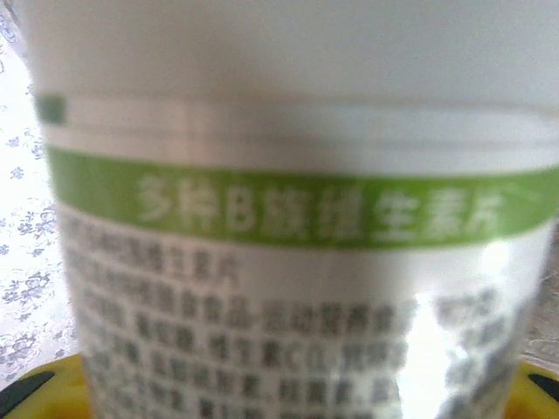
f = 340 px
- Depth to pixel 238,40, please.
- That's 3.6 centimetres.
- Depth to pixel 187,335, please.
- That's 3.6 centimetres.
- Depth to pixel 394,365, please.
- That's 3.6 centimetres.
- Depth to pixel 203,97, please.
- That's 3.7 centimetres.
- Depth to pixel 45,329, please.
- That's 44.1 centimetres.
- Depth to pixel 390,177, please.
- That's 3.5 centimetres.
